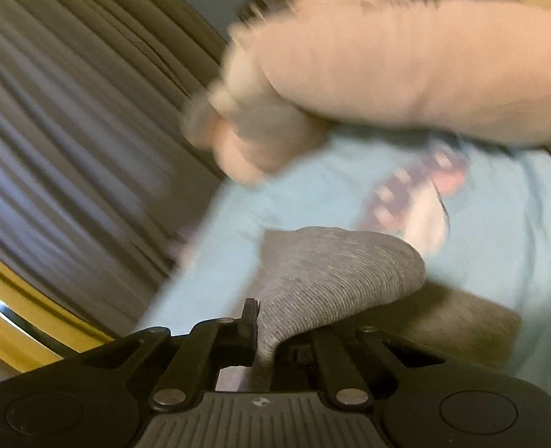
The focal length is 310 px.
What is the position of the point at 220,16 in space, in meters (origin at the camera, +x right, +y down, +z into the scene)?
(-0.287, -1.139, 1.402)

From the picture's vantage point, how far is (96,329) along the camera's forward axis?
1.029 m

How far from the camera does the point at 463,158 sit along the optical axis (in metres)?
0.250

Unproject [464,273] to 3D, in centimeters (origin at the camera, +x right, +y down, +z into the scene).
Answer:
(13.3, 3.3, 18.7)

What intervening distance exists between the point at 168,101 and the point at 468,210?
1.412 m

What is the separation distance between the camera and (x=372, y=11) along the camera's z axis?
224 mm

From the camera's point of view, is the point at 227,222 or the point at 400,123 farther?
the point at 227,222

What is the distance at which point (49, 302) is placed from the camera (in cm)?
93.0

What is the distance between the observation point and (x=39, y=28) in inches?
35.10

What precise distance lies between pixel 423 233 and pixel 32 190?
4.250ft

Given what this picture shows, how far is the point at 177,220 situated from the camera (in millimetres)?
1345

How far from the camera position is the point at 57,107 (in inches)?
39.50

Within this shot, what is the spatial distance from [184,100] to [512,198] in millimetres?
1461

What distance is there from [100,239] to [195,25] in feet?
4.016

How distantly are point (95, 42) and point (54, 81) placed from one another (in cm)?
27.8

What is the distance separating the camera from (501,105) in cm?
18.1

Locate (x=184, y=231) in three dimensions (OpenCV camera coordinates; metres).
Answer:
(-0.409, 0.032, 1.350)

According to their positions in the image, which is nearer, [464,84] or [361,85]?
[464,84]

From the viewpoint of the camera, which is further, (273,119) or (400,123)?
(273,119)

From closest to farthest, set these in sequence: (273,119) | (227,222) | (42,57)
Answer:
(273,119), (227,222), (42,57)

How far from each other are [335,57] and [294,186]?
0.660 ft

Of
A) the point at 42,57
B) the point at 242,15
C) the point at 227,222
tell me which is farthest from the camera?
the point at 242,15

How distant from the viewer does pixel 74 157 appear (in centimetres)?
106.6
